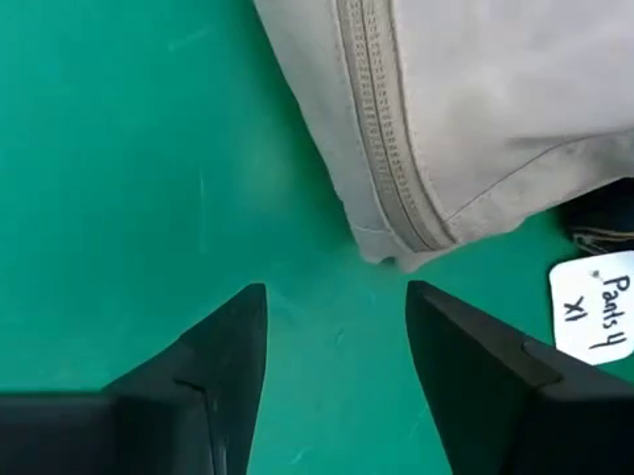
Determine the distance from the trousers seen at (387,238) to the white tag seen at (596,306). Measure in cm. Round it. Around 11 centimeters, point to point.
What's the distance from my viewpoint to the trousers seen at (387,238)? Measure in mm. 131 millimeters or so.
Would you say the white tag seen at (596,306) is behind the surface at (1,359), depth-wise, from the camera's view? yep
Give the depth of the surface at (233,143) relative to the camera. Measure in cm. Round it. Roughly 14 centimeters.
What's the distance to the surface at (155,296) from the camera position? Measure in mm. It's about 139 millimeters away.
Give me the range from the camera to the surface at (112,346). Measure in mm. The camera is 137 millimeters from the surface at (112,346).
